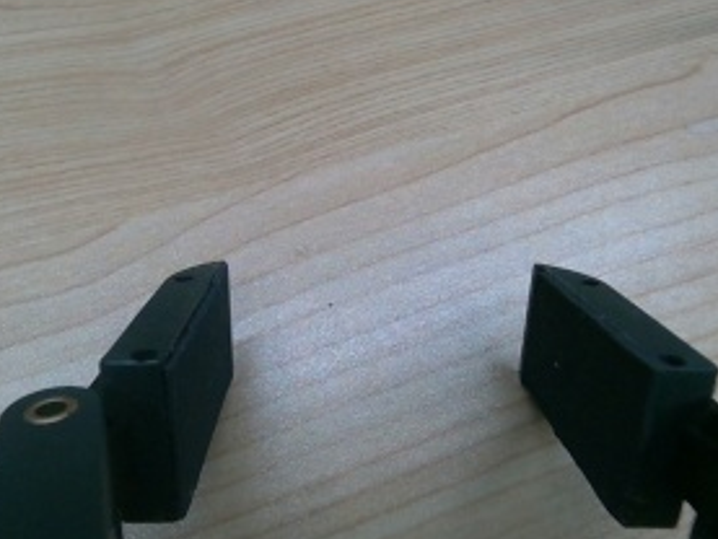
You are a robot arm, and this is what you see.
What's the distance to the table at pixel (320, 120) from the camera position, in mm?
Roughly 141 mm
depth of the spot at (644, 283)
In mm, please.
Roughly 122 mm
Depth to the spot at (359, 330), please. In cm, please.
Roughly 11.3 cm
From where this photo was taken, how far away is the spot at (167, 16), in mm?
Roughly 159 mm
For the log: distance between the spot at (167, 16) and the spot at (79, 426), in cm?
Roughly 13.7 cm
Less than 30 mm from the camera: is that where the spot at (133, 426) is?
Nope
